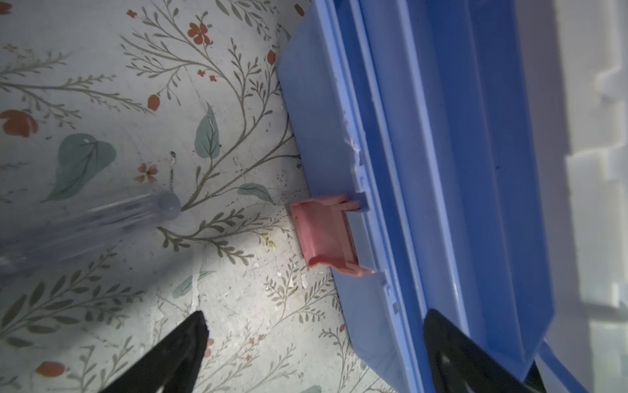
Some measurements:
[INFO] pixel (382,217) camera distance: 4.3 inches.
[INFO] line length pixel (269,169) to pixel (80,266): 4.3 inches.
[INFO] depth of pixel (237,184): 5.8 inches.
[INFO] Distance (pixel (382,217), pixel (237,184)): 3.7 inches.
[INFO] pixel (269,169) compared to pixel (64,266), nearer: Pixel (64,266).
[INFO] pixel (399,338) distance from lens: 4.6 inches.
